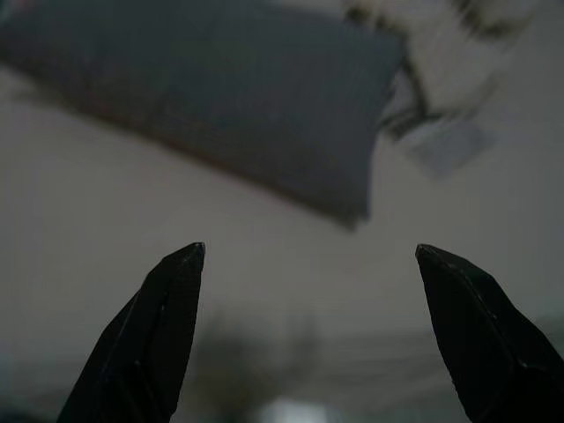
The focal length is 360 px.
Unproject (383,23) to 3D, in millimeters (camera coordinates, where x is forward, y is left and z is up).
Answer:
(581, -173, 306)

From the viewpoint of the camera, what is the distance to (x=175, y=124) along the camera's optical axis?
13.76 inches

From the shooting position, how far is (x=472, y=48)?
1.837 feet

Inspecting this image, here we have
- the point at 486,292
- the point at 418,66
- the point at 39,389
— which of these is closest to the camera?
the point at 486,292

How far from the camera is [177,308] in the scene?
8.6 cm

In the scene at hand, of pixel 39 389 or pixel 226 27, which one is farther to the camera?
pixel 226 27

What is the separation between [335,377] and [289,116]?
10.43 inches

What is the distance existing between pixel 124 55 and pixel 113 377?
36.1 centimetres

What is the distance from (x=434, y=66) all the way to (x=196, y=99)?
0.391 metres

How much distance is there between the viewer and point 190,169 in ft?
1.361

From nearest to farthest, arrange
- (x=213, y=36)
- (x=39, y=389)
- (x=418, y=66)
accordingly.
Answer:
(x=39, y=389) → (x=213, y=36) → (x=418, y=66)

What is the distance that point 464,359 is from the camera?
8.2 centimetres

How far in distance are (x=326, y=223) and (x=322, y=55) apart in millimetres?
195

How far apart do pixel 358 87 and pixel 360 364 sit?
0.299 metres

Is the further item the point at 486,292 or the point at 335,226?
the point at 335,226

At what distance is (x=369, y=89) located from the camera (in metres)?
0.408

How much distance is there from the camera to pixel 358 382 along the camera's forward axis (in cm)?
35.5

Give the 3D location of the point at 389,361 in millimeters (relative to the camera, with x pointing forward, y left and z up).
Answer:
(364, -114, -160)

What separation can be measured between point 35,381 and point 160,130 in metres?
0.247

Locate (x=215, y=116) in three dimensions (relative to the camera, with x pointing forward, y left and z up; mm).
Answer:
(341, 62, 88)

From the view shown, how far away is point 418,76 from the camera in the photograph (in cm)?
53.9

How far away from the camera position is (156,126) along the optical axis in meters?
0.357

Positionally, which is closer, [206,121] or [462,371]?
[462,371]
